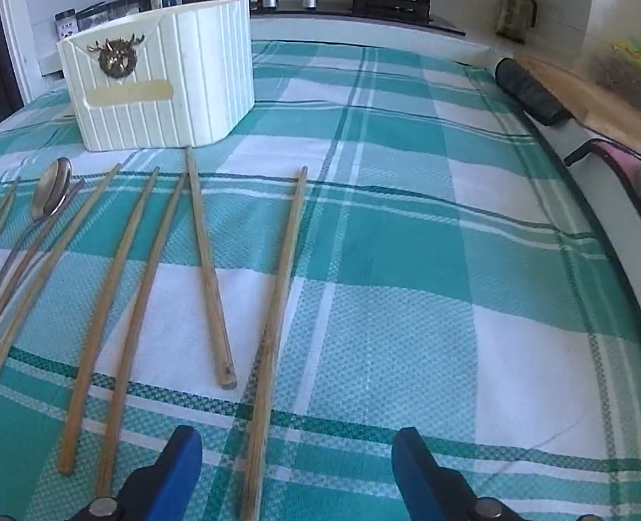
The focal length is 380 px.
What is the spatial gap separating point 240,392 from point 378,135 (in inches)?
10.56

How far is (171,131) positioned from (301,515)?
306 millimetres

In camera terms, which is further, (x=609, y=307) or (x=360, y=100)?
(x=360, y=100)

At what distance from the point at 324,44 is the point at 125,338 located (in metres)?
0.656

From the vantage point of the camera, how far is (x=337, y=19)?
0.635 m

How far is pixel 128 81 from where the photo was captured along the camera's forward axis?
26.9 cm

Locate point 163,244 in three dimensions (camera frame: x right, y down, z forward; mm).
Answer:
(-94, -12, 216)

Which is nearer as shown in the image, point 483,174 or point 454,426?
point 454,426

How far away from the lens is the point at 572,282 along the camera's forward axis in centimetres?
20.8

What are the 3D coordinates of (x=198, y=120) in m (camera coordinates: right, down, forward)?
(-0.100, -0.123, 0.296)

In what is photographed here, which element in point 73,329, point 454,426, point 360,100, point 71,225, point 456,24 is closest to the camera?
point 454,426

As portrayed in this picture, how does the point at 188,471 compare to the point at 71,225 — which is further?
the point at 71,225

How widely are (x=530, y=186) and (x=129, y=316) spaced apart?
318 millimetres

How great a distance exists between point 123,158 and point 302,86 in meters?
0.241

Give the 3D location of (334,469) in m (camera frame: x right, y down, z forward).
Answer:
(0.006, 0.078, 0.127)

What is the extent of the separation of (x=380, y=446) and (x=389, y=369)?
0.037m

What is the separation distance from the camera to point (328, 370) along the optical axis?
0.160 meters

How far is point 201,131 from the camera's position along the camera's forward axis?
0.304 m

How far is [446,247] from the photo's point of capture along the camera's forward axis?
0.224m

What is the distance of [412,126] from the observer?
0.360 metres

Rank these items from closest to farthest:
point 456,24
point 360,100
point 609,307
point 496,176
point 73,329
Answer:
point 73,329
point 609,307
point 496,176
point 360,100
point 456,24

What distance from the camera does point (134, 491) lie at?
6.7 centimetres

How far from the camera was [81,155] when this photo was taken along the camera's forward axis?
0.322 meters
